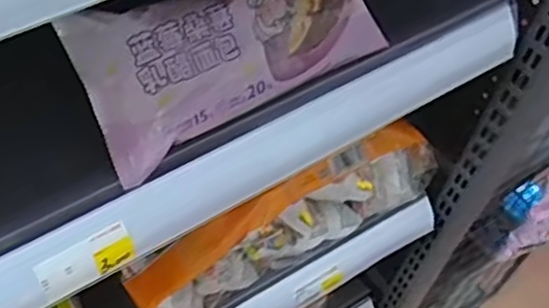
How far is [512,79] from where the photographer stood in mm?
632

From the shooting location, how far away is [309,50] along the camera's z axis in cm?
42.8

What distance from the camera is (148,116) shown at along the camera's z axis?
391 mm

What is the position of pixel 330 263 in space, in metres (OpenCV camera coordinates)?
(0.056, 0.113, 0.695)

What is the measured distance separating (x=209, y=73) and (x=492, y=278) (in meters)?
1.095

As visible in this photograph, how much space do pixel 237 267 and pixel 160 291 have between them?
8.7 cm

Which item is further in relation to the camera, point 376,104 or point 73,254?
point 376,104

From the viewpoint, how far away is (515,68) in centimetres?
62.0

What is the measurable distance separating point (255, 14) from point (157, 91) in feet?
0.249

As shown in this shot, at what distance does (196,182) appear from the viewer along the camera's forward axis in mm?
629

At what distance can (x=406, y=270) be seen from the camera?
880 millimetres

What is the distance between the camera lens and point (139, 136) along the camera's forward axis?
394 millimetres

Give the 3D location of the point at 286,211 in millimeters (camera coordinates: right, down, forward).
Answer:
(10, 52, 611)

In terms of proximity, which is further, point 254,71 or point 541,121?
point 541,121

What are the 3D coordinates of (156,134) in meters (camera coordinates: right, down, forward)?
(-0.070, -0.012, 0.394)

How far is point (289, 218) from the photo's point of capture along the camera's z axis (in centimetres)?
61.5

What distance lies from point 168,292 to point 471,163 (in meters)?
0.351

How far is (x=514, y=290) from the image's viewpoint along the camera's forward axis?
5.478 ft

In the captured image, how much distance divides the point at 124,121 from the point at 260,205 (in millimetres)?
221

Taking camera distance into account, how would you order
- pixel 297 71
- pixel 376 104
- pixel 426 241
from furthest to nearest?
pixel 426 241, pixel 376 104, pixel 297 71

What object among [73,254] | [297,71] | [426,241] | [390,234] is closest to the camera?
[73,254]

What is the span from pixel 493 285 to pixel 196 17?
112.1 cm

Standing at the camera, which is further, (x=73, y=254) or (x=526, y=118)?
(x=526, y=118)
